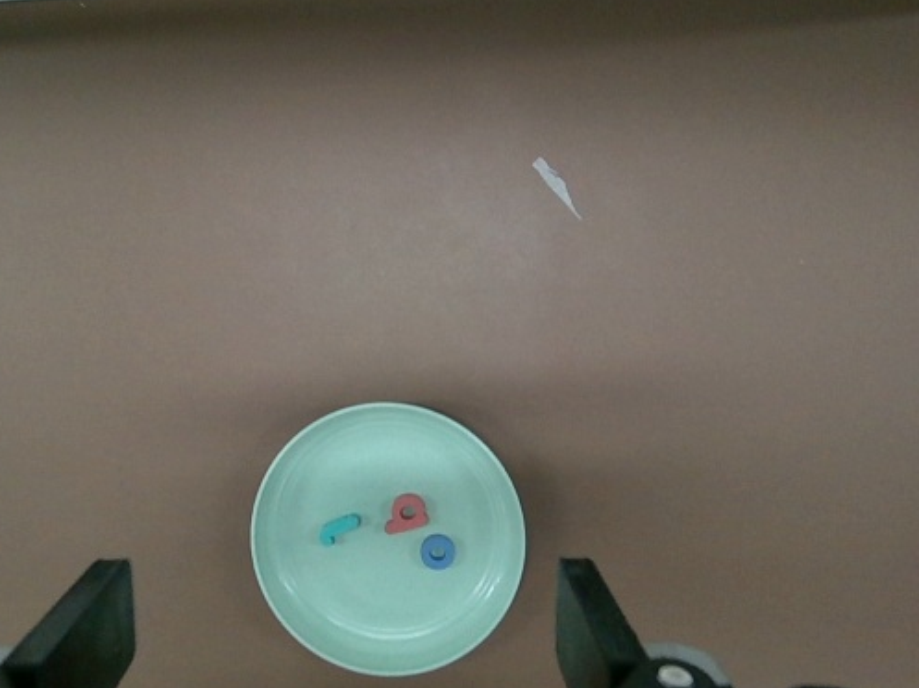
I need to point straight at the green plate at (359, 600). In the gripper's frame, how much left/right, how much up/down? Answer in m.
left 0.015 meters, then down 0.190 meters
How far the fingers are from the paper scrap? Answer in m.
0.413 meters
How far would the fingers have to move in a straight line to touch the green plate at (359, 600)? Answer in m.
0.402 meters
